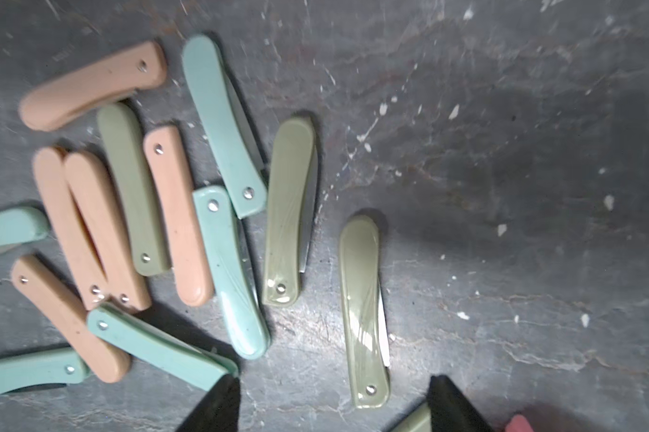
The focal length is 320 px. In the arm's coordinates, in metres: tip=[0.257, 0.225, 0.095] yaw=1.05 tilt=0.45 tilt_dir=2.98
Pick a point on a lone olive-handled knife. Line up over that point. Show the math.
Lone olive-handled knife: pixel (361, 312)
Where the gripper would land: (365, 295)
Gap right in the image: about -0.002 m
Gap up in the image: about -0.009 m
Image right, in the arm's axes = (cos(yaw), sin(yaw)) = (cos(1.05), sin(1.05)) = (0.498, 0.867)
Image up, in the arm's axes = (-sin(yaw), cos(yaw)) = (-0.867, 0.498)
Move = gap right * image right + gap up * image up = -0.002 * (0.498, 0.867) + (-0.009) * (-0.867, 0.498) = (0.007, -0.006) m
New position = tip + move = (0.257, 0.225) + (0.007, -0.006) = (0.264, 0.219) m
Distance to move = sqrt(0.007^2 + (-0.006)^2) = 0.009 m
Lined up before moving (within 0.02 m)? 0.009 < 0.02, so yes
